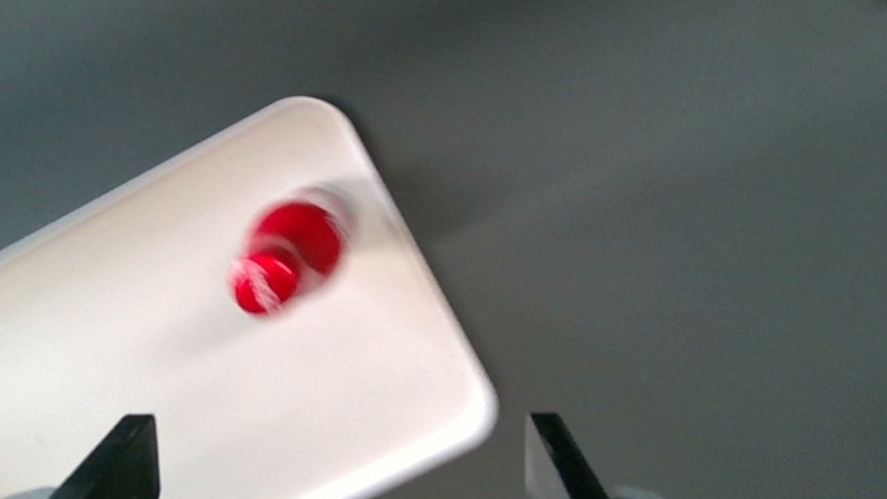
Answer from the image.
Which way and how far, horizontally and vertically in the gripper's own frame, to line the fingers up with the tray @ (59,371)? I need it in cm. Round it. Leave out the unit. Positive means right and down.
(-21, 9)
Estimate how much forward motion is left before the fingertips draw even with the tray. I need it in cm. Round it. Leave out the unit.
27
